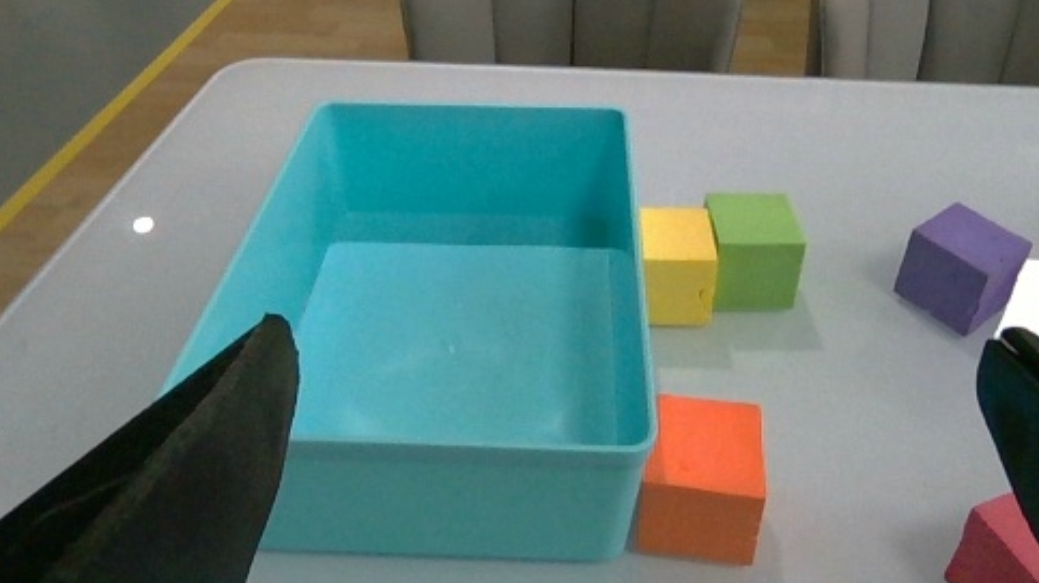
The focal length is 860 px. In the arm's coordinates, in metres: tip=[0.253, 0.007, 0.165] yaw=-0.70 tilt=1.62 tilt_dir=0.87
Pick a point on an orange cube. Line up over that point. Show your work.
Orange cube: at (704, 474)
Spot straight below the gripper: below the picture
Gap right in the picture ≈ 0.074 m
Gap up in the picture ≈ 0.224 m
Picture right, in the arm's axes = (cos(yaw), sin(yaw)) = (cos(-0.70), sin(-0.70)) = (0.765, -0.644)
Picture up, in the arm's axes = (-sin(yaw), cos(yaw)) = (0.644, 0.765)
Move = gap right × picture right + gap up × picture up = 0.074 × (0.765, -0.644) + 0.224 × (0.644, 0.765) = (0.201, 0.124) m
Target = tip + move = (0.253, 0.007) + (0.201, 0.124) = (0.454, 0.131) m
Distance to move = √(0.201² + 0.124²) = 0.236 m
Lined up before the move (within 0.02 m)? 0.236 ≥ 0.02, so no
